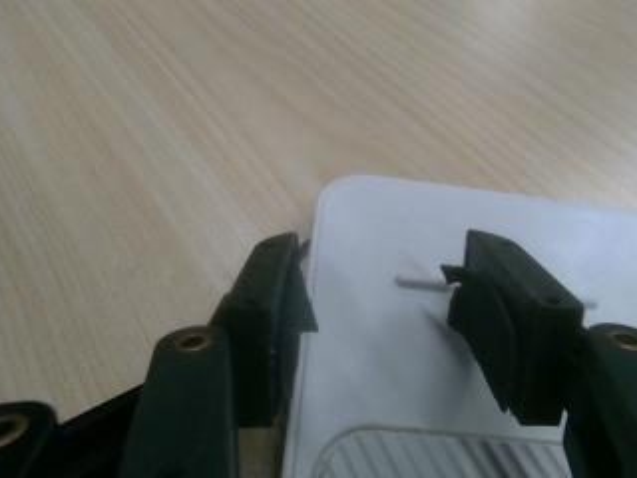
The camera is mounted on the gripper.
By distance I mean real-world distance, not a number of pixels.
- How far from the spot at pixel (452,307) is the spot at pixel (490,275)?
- 1.6 centimeters
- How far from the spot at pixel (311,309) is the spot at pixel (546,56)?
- 19.5 centimeters
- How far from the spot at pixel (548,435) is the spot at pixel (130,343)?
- 10.2 centimeters
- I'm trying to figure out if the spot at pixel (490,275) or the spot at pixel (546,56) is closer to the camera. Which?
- the spot at pixel (490,275)
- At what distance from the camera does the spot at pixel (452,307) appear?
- 9.7 centimeters
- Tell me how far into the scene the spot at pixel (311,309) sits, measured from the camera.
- 9.7 centimeters
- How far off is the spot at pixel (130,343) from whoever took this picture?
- 11.6 centimeters
